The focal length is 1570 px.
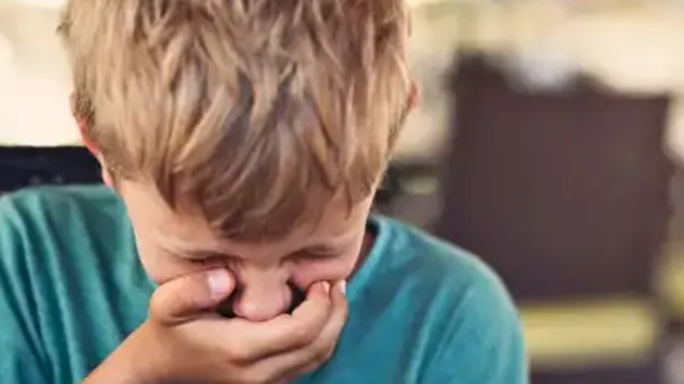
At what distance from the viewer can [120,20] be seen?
3.48 feet

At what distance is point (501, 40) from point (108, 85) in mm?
3891

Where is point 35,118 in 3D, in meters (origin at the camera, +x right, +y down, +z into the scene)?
(-0.76, -0.18, 3.98)

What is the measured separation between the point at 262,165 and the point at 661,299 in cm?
235

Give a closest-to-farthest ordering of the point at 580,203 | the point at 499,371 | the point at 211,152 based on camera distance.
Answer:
1. the point at 211,152
2. the point at 499,371
3. the point at 580,203

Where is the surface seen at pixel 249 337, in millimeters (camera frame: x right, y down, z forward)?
(-61, 96, 1038)

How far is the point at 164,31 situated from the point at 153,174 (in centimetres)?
9

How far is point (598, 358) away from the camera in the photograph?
121 inches

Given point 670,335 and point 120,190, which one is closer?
point 120,190

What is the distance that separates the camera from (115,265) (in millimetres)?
1274

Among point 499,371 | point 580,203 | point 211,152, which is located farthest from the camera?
point 580,203

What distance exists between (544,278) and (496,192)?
0.20 metres

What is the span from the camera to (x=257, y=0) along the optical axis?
104 cm

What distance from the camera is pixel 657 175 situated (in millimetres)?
3138

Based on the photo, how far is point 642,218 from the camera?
3.12m

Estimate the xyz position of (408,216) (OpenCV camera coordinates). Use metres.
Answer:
(0.12, 0.05, 2.93)

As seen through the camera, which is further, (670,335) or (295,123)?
(670,335)

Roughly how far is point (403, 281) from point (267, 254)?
265mm

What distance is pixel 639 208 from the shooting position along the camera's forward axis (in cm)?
312

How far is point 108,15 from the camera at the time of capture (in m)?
1.07

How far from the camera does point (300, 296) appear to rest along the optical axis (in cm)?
112

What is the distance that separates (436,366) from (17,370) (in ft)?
1.08

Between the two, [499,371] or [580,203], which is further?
[580,203]
